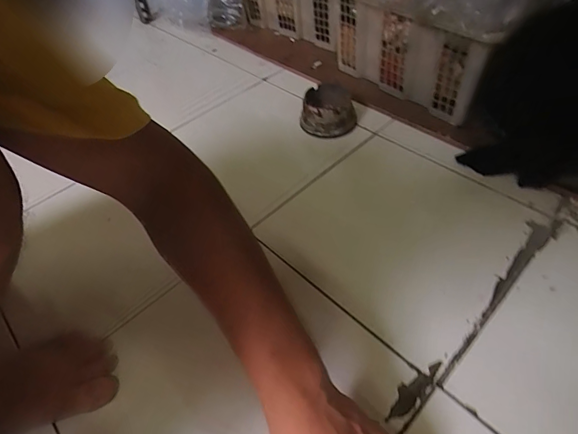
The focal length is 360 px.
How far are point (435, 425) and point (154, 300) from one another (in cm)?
34.0

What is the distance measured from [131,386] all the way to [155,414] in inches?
1.73

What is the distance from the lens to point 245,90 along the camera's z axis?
78.7 cm

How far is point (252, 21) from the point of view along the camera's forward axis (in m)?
1.011

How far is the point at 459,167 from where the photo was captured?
58.5 cm

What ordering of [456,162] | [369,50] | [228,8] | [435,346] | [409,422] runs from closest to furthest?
[409,422] → [435,346] → [456,162] → [369,50] → [228,8]

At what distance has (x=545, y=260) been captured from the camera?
0.459m

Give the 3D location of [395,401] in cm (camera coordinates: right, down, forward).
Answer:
(10.8, 18.6, 36.7)

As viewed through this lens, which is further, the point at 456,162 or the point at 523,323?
the point at 456,162

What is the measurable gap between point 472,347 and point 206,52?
0.882 metres

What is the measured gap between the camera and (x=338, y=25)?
764 mm

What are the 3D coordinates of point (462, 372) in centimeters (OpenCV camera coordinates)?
(18.3, 16.3, 38.2)

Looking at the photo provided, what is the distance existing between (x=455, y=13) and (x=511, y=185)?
264 mm

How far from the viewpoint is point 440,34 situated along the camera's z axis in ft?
1.954

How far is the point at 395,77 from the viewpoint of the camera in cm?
69.0

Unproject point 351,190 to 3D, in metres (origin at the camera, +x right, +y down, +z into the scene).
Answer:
(0.105, -0.044, 0.611)

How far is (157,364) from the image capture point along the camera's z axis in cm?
39.9

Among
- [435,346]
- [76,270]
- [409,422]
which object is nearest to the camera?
[409,422]

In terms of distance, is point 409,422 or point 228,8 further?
point 228,8

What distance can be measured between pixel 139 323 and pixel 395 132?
0.531 m

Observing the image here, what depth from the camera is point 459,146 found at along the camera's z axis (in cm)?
60.6

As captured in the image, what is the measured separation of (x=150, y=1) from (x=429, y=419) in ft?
4.054

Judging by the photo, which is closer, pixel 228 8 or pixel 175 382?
pixel 175 382
